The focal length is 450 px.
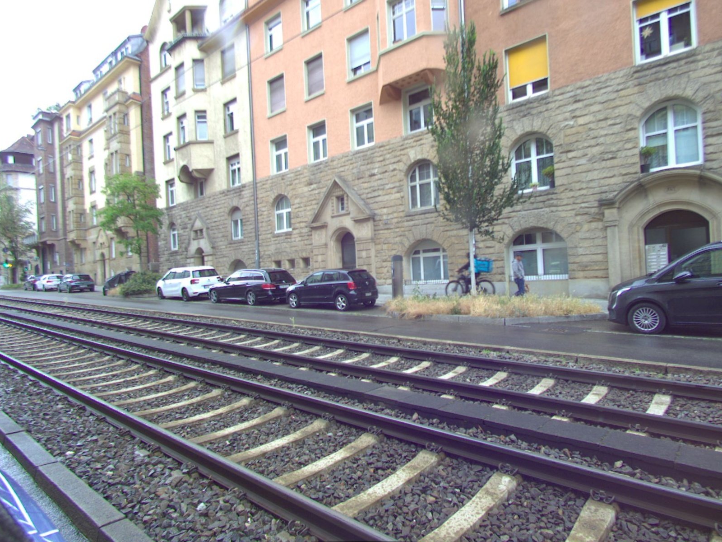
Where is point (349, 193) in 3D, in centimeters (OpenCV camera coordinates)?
(-51, -350, 2092)

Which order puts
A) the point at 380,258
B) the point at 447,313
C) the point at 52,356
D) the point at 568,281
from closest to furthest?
the point at 52,356 < the point at 447,313 < the point at 568,281 < the point at 380,258

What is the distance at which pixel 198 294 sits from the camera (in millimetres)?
21872

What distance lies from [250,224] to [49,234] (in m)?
37.7

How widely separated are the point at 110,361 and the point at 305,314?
782cm

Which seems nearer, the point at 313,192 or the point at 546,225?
the point at 546,225

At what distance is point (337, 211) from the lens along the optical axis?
21958mm

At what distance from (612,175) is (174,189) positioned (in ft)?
94.5

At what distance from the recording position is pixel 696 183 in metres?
12.4

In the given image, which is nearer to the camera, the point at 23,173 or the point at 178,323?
the point at 178,323

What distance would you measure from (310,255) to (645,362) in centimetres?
1667

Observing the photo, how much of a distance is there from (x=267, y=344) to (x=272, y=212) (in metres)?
16.6

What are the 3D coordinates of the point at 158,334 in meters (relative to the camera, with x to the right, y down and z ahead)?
(-4.81, 1.47, 10.80)

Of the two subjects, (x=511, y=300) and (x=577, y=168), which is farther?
(x=577, y=168)

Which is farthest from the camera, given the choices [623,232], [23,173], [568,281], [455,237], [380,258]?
[23,173]

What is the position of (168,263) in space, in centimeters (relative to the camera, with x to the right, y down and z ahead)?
(-1427, -55, 3377)

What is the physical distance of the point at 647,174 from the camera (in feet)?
42.3

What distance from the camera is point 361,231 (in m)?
20.6

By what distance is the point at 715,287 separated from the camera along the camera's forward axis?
337 inches

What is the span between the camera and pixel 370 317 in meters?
13.9

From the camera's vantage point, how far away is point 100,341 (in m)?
10.6

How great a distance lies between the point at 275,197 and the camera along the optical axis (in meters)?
25.1

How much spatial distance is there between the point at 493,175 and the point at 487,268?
4067mm
